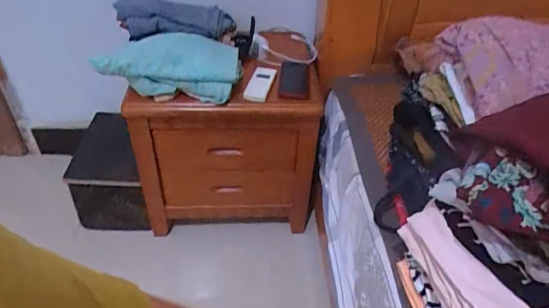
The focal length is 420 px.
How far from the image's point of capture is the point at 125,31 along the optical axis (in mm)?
1129

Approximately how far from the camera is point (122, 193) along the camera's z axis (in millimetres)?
1242

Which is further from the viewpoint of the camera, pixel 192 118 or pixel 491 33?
pixel 192 118

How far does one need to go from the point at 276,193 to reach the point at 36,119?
3.420 ft

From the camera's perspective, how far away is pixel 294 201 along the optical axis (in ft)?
4.148

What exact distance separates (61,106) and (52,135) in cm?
11.5

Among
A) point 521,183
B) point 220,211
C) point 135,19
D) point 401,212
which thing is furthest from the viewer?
point 220,211

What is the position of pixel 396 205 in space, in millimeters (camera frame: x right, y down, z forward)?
(220, 93, 762)

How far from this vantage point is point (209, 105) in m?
1.053

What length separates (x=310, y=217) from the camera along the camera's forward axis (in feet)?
4.228

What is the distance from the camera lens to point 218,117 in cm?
108.2

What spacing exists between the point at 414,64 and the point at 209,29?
565 mm

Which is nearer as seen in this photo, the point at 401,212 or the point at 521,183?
the point at 521,183

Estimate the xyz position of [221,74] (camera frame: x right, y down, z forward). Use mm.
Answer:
(-127, -191, 1016)

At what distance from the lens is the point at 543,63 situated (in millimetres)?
570

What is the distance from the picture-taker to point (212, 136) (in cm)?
112.1

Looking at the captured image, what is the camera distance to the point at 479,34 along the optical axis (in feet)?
1.893

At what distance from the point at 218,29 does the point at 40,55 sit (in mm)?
730

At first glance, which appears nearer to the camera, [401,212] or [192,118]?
[401,212]

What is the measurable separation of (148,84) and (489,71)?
743 millimetres

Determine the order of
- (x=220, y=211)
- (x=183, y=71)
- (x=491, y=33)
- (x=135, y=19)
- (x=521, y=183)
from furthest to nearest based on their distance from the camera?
(x=220, y=211) → (x=135, y=19) → (x=183, y=71) → (x=491, y=33) → (x=521, y=183)

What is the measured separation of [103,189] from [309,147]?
612mm

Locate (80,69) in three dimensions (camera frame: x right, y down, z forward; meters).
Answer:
(-0.663, -0.288, 1.442)
